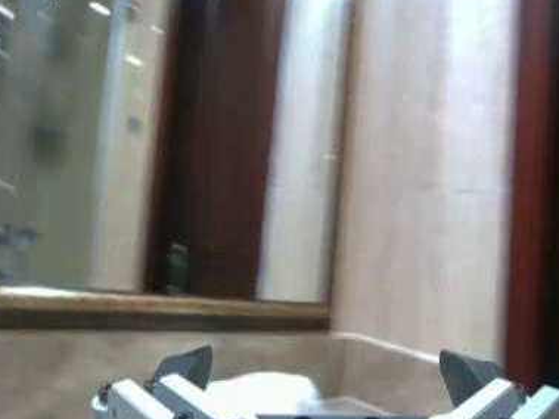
**Question:** Estimate depth: the point at (434, 146).
**Answer:** 41.5 in

**Question:** The pale mass at (260, 391) further away than the point at (226, 213)? Yes or no?
**Answer:** no

**Question:** Report the depth value at the point at (438, 201).
**Answer:** 40.6 in

**Question:** Estimate how far the point at (258, 220) lies from the pale mass at (260, 391) in the physical scene.
**Answer:** 27.3 in

**Question:** For the point at (403, 22) and the point at (36, 340), which is farther from the camera?
**Answer:** the point at (403, 22)

**Question:** At what distance from the camera does the point at (258, 220) appear?
**Answer:** 55.4 in

**Question:** Estimate how far from the lens the point at (335, 92) is.
**Answer:** 48.1 in

